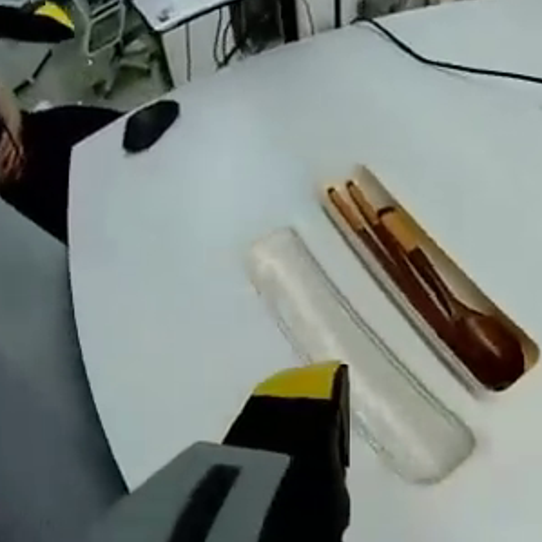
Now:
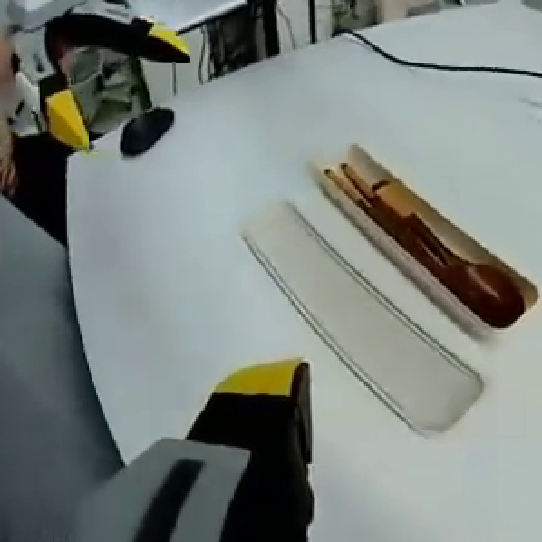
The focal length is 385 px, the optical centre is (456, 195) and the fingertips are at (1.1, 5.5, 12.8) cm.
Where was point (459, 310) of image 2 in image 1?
[458, 367]
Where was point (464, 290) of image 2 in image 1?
[464, 347]
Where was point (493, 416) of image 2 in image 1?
[483, 474]
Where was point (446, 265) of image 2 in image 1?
[448, 313]
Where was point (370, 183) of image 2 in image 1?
[376, 208]
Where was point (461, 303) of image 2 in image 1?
[460, 361]
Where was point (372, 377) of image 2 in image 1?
[367, 429]
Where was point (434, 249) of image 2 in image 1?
[437, 292]
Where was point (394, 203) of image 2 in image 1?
[398, 234]
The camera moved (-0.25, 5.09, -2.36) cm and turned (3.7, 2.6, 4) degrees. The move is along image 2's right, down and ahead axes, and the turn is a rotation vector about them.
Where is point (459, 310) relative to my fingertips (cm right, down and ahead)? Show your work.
Match in image 1: (458, 367)
Lens distortion: too large to triangulate
Estimated depth ≈ 25.1 cm
Right of the camera ≈ 0.2 cm
Down from the camera ≈ 7.8 cm
Offset = (right, down, depth) − fingertips = (0.2, 7.8, 25.1) − (1.1, 5.5, 12.8) = (-0.9, 2.3, 12.3) cm
Between the fingers? no
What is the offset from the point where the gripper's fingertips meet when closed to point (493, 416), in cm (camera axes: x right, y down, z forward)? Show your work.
Match in image 1: (483, 474)
Lens distortion: too large to triangulate
Estimated depth ≈ 20.9 cm
Right of the camera ≈ 2.3 cm
Down from the camera ≈ 13.6 cm
Offset = (right, down, depth) − fingertips = (2.3, 13.6, 20.9) − (1.1, 5.5, 12.8) = (1.2, 8.1, 8.1) cm
Between the fingers? no
